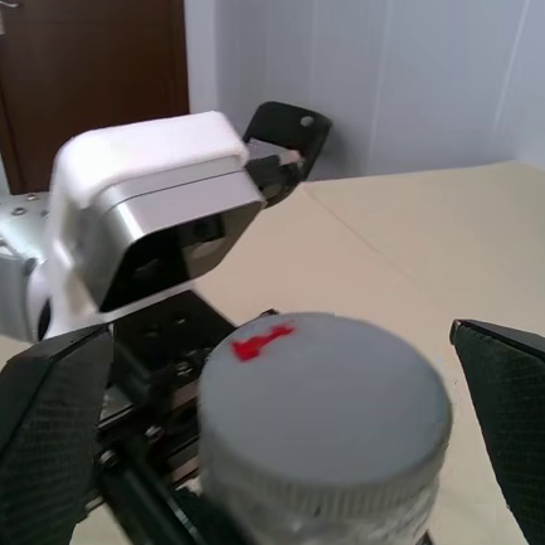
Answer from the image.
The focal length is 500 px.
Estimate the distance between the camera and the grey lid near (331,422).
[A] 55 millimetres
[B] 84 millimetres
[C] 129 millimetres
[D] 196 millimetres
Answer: [B] 84 millimetres
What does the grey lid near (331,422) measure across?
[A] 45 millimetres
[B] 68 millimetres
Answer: [A] 45 millimetres
